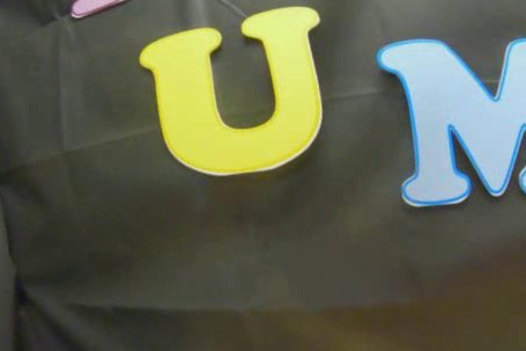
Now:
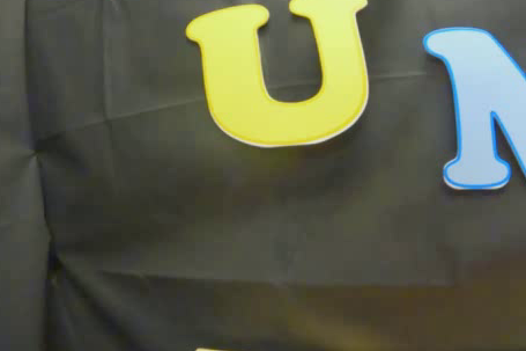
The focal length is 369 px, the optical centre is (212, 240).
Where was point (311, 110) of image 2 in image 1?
[265, 136]
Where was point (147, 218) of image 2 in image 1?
[108, 248]
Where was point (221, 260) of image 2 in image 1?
[184, 287]
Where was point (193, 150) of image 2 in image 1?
[151, 179]
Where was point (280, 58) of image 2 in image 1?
[233, 83]
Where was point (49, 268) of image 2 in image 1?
[16, 301]
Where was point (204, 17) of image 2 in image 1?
[157, 43]
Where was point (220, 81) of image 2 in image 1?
[173, 109]
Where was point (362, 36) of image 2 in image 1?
[315, 56]
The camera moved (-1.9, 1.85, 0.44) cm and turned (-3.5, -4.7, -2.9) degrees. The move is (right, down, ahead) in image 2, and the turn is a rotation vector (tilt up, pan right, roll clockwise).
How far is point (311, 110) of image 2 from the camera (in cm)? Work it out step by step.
In image 1: (265, 136)
Lens distortion: too large to triangulate
Depth: about 66.5 cm
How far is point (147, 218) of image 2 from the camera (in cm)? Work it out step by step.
In image 1: (108, 248)
Lens distortion: small
Corrected for the turn = (108, 248) rotated by (3.5, 4.7, 2.9) degrees = (140, 221)
Disparity in x = 140 - 147 = -7 px, too small to triangulate
Depth: about 82.3 cm
